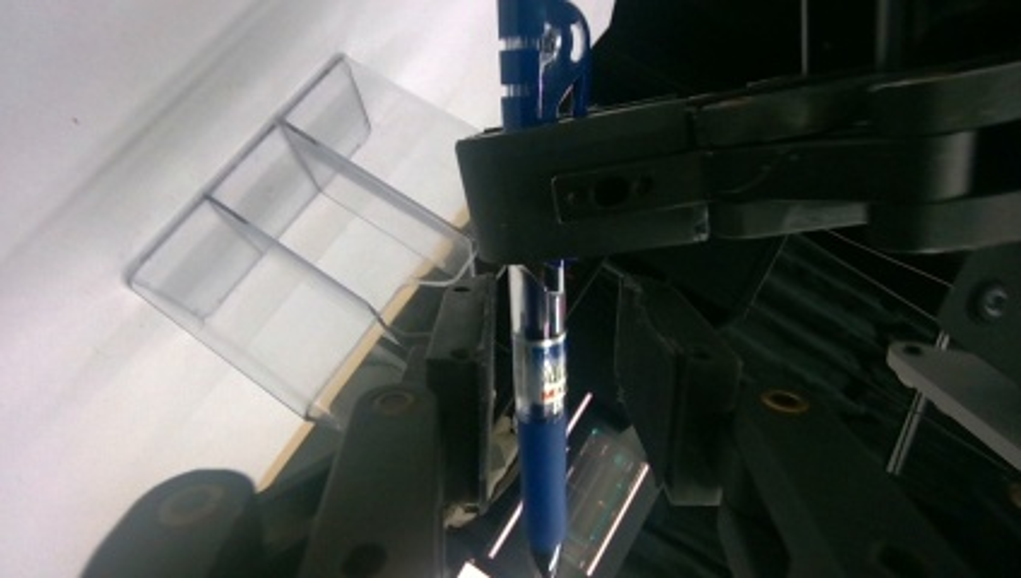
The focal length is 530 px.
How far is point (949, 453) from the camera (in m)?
2.186
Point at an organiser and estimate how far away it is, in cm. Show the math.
Location: (299, 270)
Opposite edges: (224, 357), (451, 118)
Size in the image = sqrt((451 - 224)^2 + (357 - 118)^2) = 330 px
Real size ≈ 12.2 cm
Distance = focal length * real size / size in the image = 530 * 12.2 / 330 = 19.6 cm
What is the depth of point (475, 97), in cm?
36.5
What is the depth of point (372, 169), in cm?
20.2
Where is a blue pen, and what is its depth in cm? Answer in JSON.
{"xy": [538, 295], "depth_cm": 11.0}
